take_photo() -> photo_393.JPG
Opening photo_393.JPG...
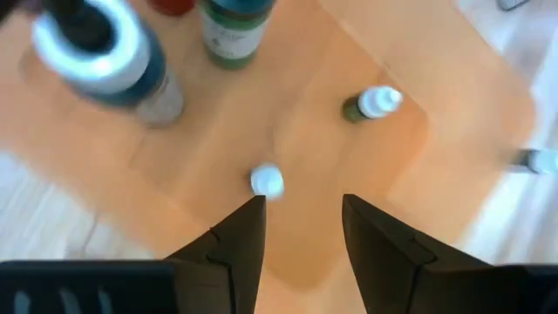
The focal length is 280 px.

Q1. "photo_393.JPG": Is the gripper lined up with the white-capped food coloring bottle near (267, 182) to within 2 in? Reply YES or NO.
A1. YES

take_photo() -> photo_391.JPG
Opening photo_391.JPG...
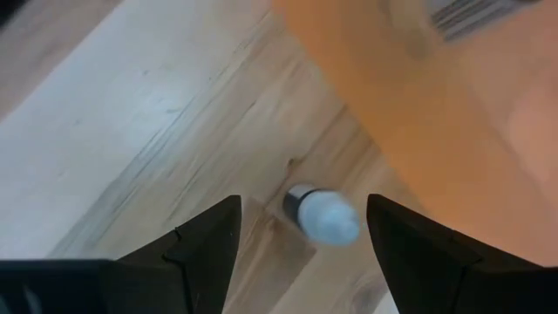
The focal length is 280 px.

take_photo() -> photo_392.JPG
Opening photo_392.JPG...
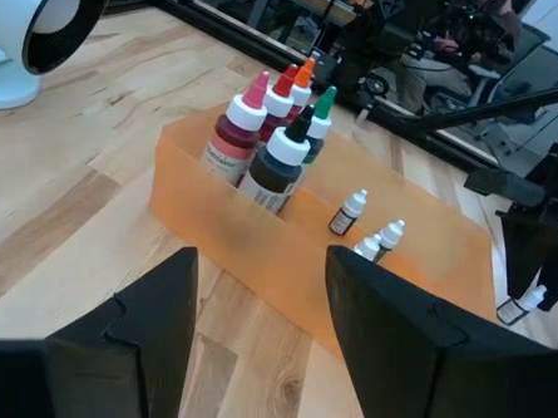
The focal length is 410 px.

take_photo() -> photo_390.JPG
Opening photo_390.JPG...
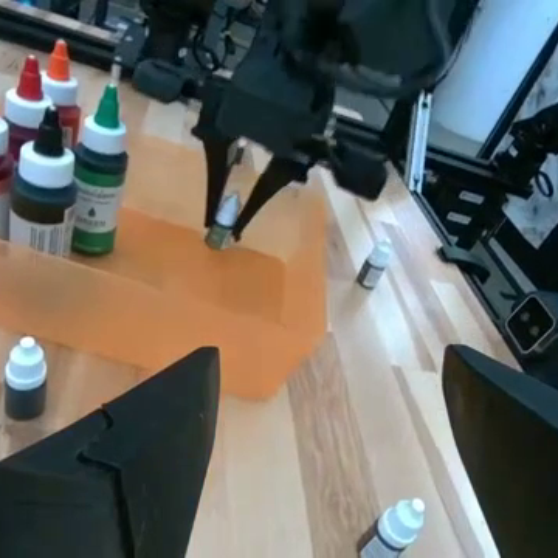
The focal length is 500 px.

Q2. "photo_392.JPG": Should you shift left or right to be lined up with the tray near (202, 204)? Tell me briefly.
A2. Left.

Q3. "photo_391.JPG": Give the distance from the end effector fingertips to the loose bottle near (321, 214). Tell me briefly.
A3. Looks like 0.6 in.

